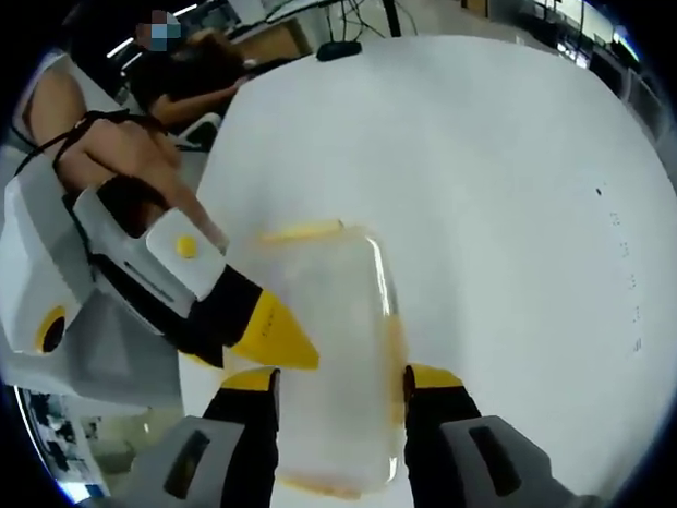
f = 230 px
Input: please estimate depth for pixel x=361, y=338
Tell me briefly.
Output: Depth: 187 mm.
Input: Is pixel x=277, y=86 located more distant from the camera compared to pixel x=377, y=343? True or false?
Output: true
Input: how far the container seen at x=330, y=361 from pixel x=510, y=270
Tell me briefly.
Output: About 182 mm apart.
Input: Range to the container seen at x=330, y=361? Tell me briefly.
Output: Depth: 188 mm.
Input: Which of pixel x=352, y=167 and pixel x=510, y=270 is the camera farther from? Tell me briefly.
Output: Farther: pixel x=352, y=167
